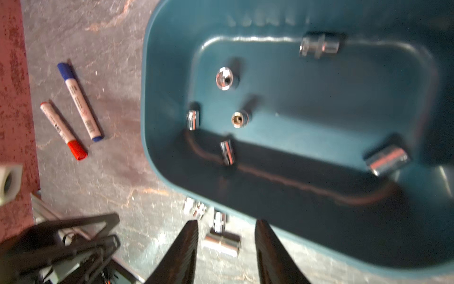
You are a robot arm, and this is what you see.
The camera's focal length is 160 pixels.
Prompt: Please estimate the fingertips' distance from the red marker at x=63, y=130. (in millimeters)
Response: It's 393 millimeters.

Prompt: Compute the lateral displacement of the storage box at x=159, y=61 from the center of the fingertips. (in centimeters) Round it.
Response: Probably 6 centimeters to the left.

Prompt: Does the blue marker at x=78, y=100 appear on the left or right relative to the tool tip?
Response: Confirmed: left.

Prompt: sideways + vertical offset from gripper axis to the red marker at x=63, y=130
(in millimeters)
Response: It's 321 millimeters to the left and 38 millimeters down.

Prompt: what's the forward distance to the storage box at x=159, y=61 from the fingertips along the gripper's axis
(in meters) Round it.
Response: About 0.11 meters along the axis.

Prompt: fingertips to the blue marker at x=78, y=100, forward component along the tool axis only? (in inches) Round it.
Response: 8 inches.

